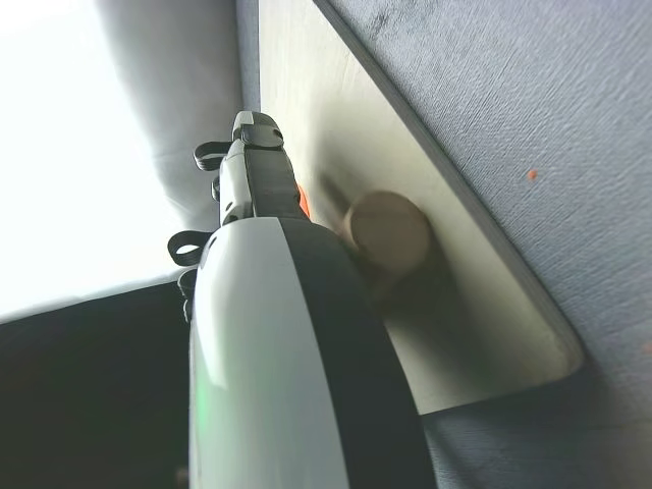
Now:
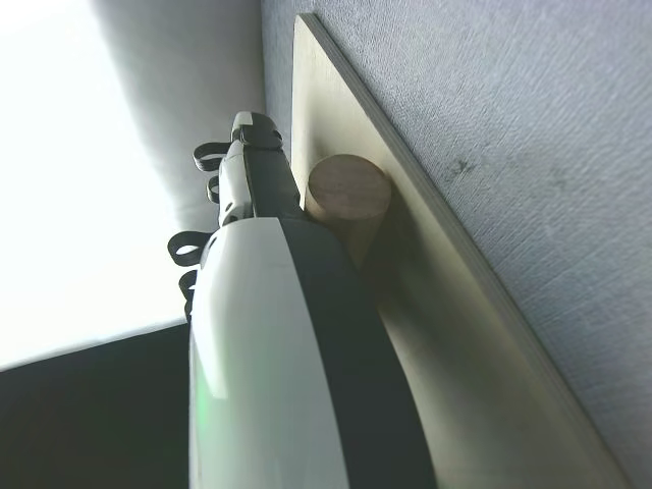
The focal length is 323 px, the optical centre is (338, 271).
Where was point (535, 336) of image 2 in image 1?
[436, 140]
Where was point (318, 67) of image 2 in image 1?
out of view
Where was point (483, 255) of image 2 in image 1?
[400, 90]
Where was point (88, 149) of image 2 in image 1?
[68, 85]
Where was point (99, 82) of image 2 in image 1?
[80, 15]
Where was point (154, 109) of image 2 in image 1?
[132, 46]
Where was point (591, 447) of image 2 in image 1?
[474, 207]
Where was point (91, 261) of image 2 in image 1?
[70, 208]
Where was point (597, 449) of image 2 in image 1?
[478, 208]
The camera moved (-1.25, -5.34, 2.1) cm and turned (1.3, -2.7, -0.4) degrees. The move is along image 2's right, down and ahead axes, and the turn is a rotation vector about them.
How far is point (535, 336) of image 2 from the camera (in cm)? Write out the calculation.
Match in image 1: (436, 140)
Lens distortion: small
Without the rotation = (436, 140) rotated by (-1.3, 2.7, 0.4) degrees = (453, 147)
Disparity in y = 147 - 336 = -189 px
Pixels from centre = 147 - 271 = -124 px
Depth = (focal length * move down - pixels from centre * move ahead) / disparity = (323 * (-5.34) - (-124) * 2.1) / (-189) = (-1724.82 - (-260.4)) / (-189) = -1464.42 / (-189) = 7.7 cm
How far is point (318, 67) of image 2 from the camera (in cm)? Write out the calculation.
Match in image 1: out of view, so can't triangulate
Depth by eye ≈ 13.5 cm
